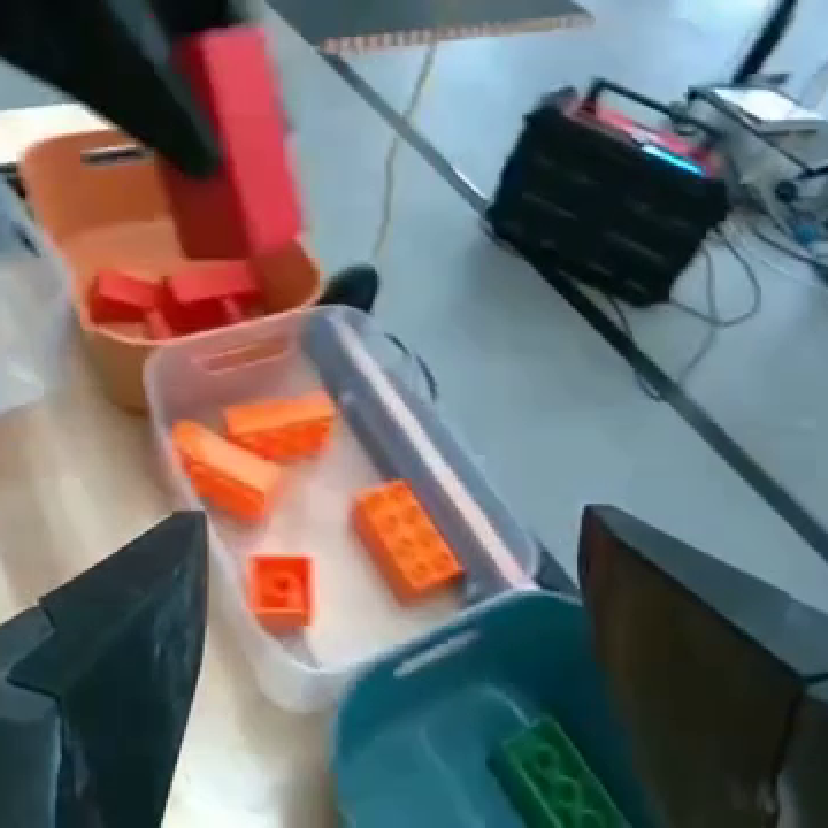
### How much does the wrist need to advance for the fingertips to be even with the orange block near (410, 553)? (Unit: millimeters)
263 mm.

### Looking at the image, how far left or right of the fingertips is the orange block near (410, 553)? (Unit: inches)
1.7 in right.

